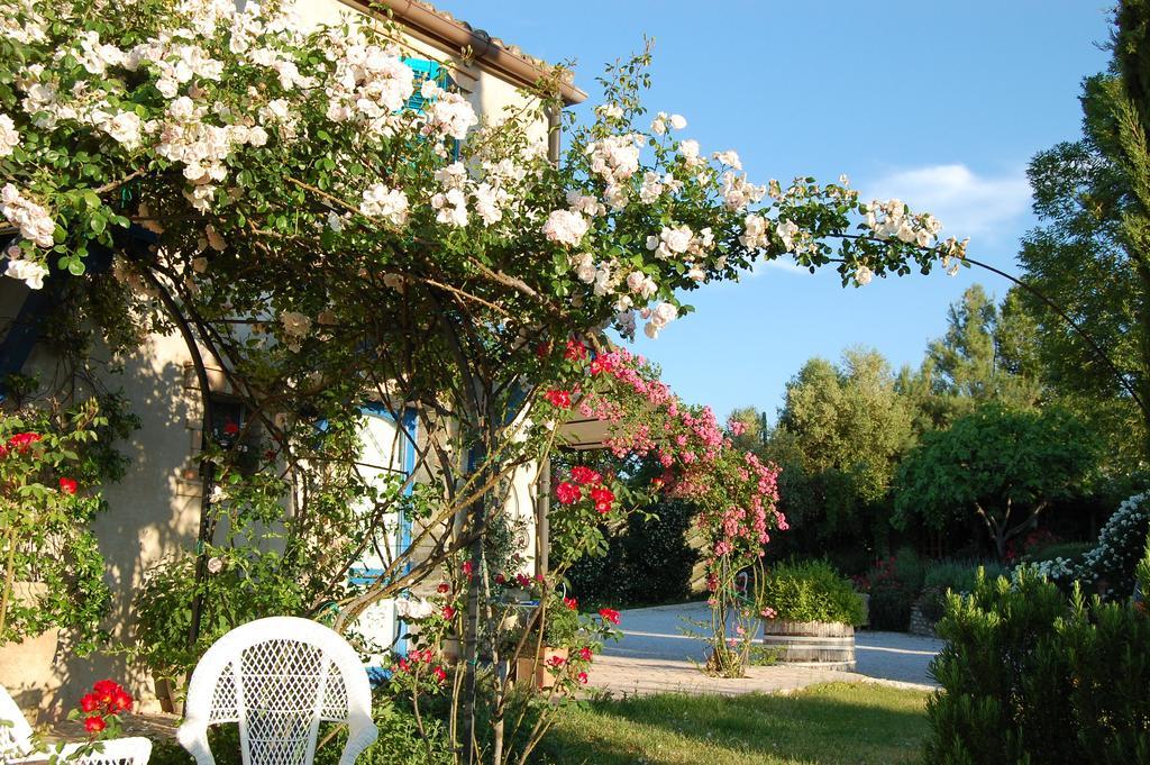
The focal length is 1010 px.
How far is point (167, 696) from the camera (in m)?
6.309
